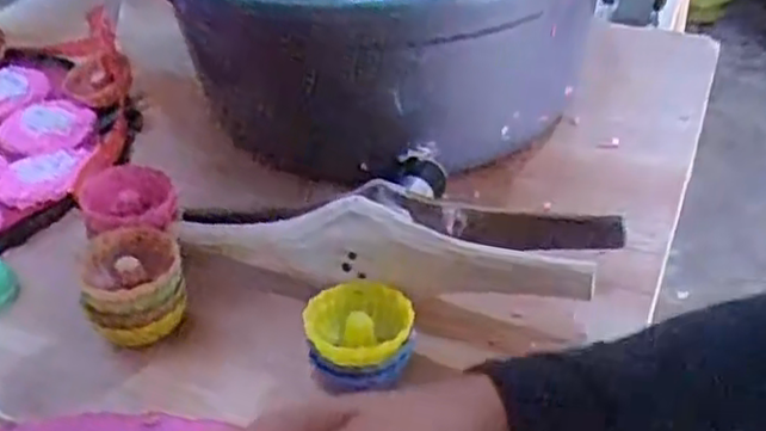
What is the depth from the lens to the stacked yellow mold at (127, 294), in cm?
52.3
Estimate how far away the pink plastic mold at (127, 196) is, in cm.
56.9
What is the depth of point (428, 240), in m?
0.506
